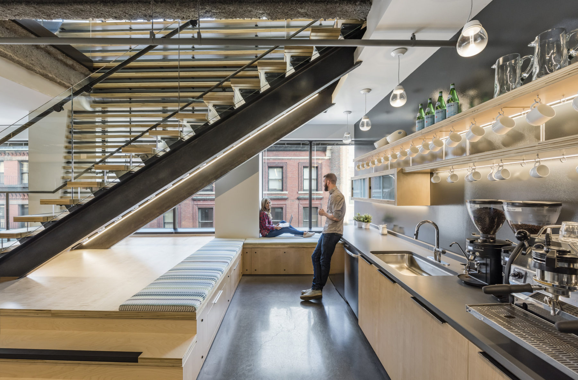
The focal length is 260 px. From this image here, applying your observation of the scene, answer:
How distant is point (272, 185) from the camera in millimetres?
5852

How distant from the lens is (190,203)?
570 centimetres

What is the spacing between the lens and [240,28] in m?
3.39

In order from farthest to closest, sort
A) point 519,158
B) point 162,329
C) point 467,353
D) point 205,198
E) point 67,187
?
point 205,198, point 67,187, point 162,329, point 519,158, point 467,353

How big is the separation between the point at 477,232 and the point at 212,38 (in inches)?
104

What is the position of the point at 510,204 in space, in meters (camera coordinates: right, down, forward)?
(1.15, 0.07, 1.36)

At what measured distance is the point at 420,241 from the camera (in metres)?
2.98

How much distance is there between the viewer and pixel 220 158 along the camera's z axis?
402cm

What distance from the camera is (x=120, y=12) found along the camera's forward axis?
7.52 ft

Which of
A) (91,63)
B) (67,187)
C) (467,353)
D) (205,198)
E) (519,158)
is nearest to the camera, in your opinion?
(467,353)

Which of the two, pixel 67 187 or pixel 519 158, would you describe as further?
pixel 67 187

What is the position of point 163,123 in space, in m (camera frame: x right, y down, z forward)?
(-1.35, -0.71, 2.83)

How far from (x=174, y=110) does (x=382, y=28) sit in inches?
85.9

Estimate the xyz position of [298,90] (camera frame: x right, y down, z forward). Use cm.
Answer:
(10, -114, 301)

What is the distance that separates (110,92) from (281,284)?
3442mm

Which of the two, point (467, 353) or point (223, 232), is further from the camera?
point (223, 232)

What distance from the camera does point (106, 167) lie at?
2.78 metres

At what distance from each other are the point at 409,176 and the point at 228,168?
8.38ft

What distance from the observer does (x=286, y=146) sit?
5.82m

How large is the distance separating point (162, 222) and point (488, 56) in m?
5.98

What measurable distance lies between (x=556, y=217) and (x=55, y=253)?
168 inches

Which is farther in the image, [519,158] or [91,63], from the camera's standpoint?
[91,63]

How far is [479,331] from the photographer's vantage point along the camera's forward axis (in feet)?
3.65
